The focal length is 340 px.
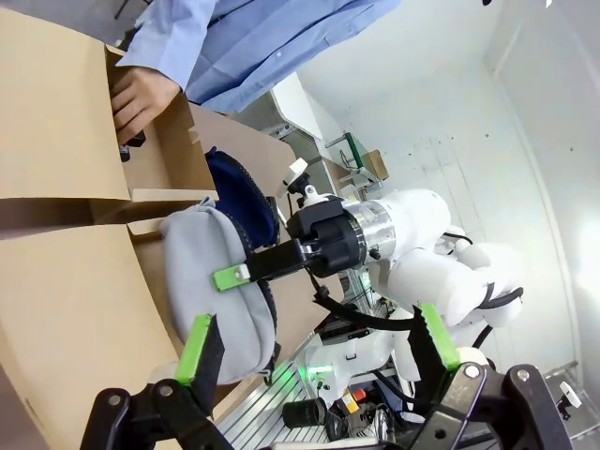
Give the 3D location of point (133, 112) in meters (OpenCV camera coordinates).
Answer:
(-0.219, -0.154, 0.392)

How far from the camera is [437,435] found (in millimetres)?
70

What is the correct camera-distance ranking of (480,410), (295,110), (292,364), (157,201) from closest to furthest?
(480,410), (157,201), (292,364), (295,110)

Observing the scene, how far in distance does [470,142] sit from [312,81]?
166.2 cm

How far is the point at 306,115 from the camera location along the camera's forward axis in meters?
1.677

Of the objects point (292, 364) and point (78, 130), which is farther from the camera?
point (292, 364)

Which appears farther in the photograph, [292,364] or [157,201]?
[292,364]

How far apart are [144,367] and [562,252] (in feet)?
12.105

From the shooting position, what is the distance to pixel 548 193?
2.726 m

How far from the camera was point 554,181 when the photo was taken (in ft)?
8.471

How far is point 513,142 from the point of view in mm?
2877

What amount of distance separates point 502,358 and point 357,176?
2.439 meters

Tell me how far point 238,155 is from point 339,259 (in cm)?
51.9

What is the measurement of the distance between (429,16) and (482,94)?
3.993ft

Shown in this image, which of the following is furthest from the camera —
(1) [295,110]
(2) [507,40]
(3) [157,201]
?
(2) [507,40]

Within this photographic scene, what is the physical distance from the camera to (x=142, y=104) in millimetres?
394

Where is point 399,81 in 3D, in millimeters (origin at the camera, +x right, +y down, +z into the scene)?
(977, -1459, 3025)

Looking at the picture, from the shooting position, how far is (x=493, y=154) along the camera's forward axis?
2948 mm

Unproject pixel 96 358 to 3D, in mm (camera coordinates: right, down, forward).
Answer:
(-166, 105, 229)

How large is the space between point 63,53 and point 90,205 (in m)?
0.197

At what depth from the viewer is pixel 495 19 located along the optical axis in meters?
2.295

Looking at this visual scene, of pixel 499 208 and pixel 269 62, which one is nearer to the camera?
pixel 269 62

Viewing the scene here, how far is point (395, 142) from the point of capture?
3244 millimetres
